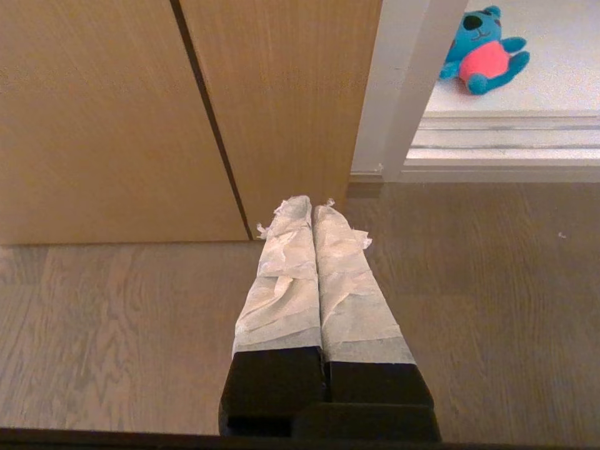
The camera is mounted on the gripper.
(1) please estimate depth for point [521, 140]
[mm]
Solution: 777 millimeters
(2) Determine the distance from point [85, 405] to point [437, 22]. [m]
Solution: 0.769 meters
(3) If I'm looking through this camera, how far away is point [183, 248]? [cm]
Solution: 76.4 centimeters
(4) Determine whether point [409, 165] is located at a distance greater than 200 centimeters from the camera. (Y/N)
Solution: N
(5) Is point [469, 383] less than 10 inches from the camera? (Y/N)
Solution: N
